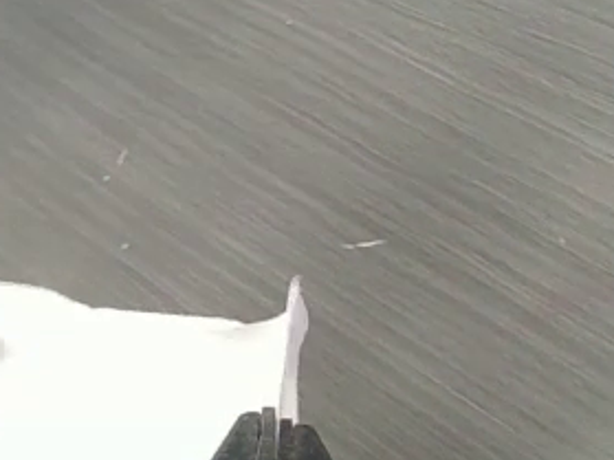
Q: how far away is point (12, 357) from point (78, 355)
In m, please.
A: 0.013
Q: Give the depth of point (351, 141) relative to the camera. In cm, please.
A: 54.8
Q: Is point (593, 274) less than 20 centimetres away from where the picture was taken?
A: no
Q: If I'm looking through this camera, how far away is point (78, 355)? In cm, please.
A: 17.9
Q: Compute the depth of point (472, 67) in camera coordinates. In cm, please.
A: 54.6
